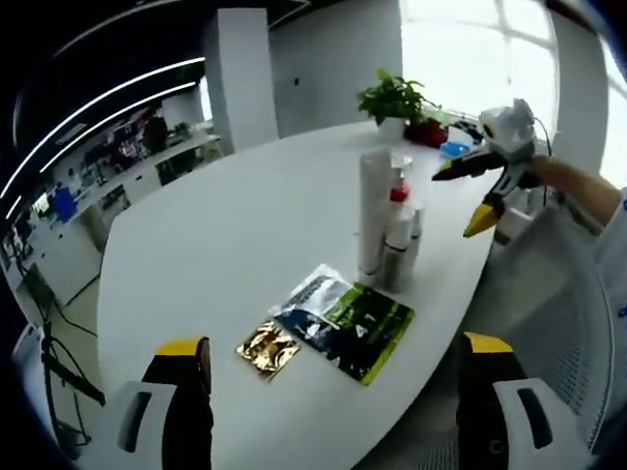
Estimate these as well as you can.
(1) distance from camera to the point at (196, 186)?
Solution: 74.0 centimeters
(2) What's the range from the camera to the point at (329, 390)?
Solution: 18.7 centimeters
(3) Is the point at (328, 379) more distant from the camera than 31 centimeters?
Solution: no
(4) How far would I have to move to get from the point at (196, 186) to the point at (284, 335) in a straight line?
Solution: 71.2 centimeters
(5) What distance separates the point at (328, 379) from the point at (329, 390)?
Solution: 1.4 centimeters
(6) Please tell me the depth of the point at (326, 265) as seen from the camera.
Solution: 34.0 centimeters
